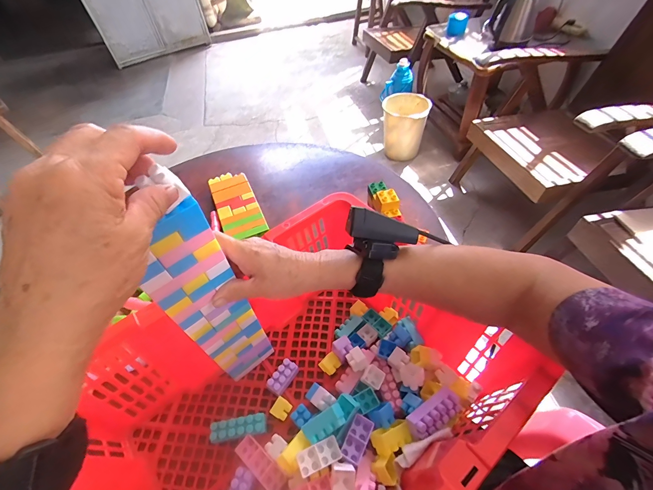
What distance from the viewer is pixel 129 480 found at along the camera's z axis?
391mm

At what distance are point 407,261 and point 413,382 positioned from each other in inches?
7.51

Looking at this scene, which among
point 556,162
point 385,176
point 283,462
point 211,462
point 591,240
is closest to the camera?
point 283,462

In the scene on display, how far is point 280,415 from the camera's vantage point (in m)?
0.413

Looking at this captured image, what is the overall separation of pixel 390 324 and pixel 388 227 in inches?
9.69

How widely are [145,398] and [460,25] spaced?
1.838m

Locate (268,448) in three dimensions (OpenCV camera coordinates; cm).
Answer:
(-7.2, 25.2, 38.8)

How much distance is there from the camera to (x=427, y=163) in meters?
1.802

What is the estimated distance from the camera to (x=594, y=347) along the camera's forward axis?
236 mm

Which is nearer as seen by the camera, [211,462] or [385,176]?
[211,462]

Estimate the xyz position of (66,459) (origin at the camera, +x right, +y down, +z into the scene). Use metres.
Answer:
(-0.115, 0.095, 0.139)

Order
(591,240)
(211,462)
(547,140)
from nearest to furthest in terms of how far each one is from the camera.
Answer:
1. (211,462)
2. (591,240)
3. (547,140)

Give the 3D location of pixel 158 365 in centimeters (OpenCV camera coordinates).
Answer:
(-22.6, 16.2, 42.1)

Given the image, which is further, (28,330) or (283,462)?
(283,462)

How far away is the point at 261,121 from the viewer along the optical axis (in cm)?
202.4

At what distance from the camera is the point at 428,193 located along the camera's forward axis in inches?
59.95

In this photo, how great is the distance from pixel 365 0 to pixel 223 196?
243.6cm

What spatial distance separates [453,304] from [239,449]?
1.060 ft

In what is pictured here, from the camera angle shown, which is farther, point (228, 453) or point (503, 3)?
point (503, 3)

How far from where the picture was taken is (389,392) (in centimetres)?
41.3

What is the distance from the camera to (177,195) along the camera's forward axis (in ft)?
0.710

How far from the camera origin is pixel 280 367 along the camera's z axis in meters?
0.454

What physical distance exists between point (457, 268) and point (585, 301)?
10.1cm
